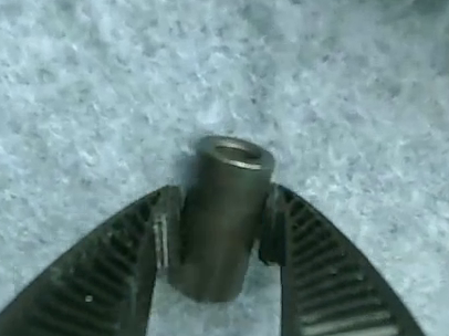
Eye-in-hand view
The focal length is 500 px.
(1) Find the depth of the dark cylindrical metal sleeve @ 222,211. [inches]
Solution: 4.2 inches
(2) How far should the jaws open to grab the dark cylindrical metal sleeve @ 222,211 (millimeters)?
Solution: 17 millimeters
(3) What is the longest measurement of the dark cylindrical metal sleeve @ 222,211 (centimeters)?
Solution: 3.8 centimeters
